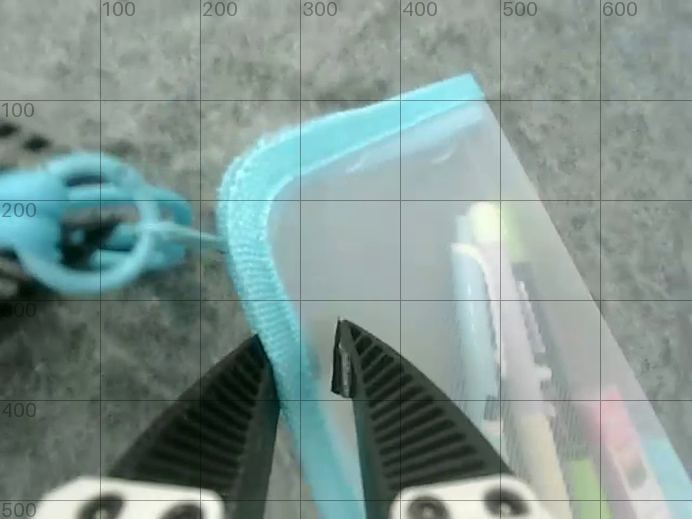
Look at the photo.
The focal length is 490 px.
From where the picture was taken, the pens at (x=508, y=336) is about 19.3 cm away.
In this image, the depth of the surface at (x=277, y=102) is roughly 18.6 cm.
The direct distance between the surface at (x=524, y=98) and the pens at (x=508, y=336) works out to 10.5 cm.
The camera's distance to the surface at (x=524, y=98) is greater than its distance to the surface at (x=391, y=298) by 3.4 cm.
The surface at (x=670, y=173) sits 23.3 cm from the camera.
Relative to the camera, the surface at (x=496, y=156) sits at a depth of 20.6 cm.
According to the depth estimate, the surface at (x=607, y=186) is 22.2 cm from the camera.
